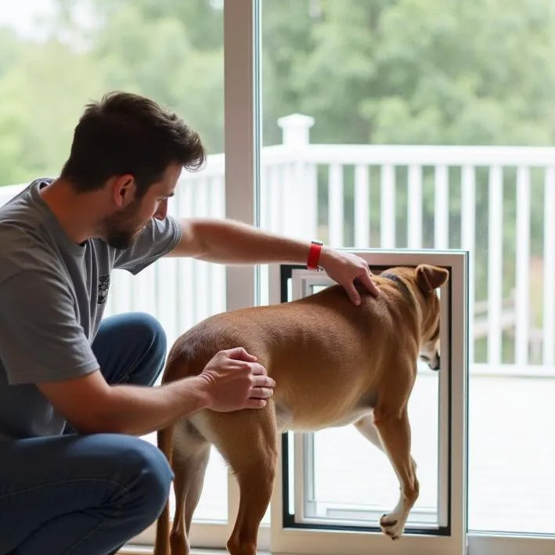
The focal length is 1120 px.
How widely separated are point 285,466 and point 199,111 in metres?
0.96

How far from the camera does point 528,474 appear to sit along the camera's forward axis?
296cm

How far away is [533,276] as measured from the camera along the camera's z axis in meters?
2.88

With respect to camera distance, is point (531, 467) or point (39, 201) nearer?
point (39, 201)

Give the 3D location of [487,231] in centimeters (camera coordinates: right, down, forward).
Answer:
(54, -12, 288)

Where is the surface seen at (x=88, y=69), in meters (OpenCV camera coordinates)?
(-0.51, -0.56, 2.98)

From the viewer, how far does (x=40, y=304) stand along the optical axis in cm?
200

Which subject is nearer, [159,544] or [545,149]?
[159,544]

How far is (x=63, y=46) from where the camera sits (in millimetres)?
2995

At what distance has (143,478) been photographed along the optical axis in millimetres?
2099

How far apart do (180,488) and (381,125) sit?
1.07 metres

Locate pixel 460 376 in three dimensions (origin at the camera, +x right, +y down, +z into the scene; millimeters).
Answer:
(468, 254, 2868)

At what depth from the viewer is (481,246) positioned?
2889 millimetres

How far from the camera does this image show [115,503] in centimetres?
210

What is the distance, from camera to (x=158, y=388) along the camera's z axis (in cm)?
218

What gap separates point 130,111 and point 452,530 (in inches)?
56.1

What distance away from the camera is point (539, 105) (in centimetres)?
282

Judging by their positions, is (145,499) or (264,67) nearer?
(145,499)

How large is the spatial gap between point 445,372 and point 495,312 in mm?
207

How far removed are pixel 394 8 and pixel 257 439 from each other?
3.93 ft

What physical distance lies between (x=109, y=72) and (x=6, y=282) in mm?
1113
